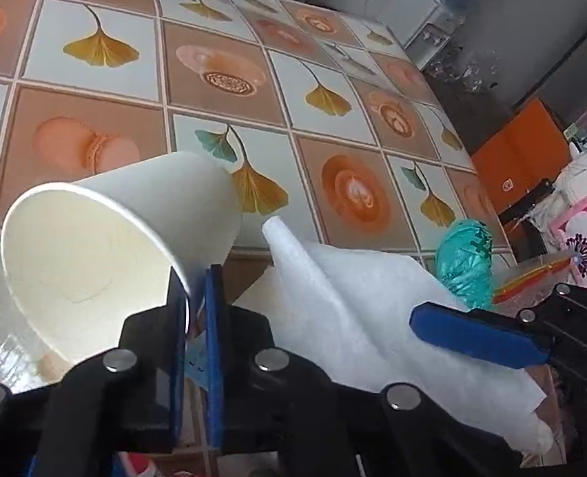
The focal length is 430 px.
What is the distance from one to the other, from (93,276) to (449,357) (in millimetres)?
147

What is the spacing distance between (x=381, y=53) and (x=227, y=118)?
0.34m

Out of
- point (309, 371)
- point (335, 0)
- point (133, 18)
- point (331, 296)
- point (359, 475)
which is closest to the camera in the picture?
point (359, 475)

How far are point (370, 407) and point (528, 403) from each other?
12.8cm

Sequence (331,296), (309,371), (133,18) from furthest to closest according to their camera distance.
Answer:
(133,18) > (331,296) > (309,371)

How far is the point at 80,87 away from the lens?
0.22 metres

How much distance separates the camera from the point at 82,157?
0.20 meters

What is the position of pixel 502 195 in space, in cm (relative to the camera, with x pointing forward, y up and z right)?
(159.4, 14.2, 87.3)

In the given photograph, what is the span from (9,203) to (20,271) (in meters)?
0.06

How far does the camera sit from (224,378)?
8.0 centimetres

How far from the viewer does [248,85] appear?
1.009 ft

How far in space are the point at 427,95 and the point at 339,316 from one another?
1.463ft

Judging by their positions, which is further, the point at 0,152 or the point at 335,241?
the point at 335,241

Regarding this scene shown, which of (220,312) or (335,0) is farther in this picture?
(335,0)

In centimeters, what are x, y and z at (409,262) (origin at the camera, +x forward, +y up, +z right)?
(19.6, -1.2, 5.5)

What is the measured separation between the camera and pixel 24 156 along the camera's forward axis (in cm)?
17.9

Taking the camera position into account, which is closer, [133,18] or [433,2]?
[133,18]

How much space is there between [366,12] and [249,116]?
73.11 inches

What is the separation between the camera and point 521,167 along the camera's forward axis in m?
1.51

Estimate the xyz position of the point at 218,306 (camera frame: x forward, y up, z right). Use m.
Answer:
(0.102, -0.017, -0.018)

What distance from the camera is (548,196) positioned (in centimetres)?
108.8

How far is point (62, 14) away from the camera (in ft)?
0.77

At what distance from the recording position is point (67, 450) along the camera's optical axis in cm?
5.3
